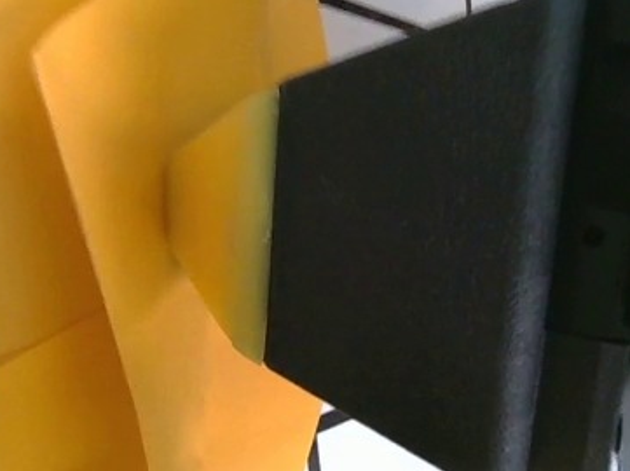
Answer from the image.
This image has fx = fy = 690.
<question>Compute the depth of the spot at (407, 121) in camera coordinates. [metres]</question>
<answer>approximately 0.078 m</answer>
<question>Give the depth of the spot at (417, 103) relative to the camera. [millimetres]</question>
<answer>approximately 77 mm</answer>
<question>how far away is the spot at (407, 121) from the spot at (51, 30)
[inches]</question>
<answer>approximately 2.7 in</answer>
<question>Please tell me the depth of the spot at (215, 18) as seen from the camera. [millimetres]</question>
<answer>approximately 140 mm</answer>
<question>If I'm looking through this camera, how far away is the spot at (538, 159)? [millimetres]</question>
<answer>approximately 73 mm</answer>
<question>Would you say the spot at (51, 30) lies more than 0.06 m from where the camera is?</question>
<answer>yep</answer>
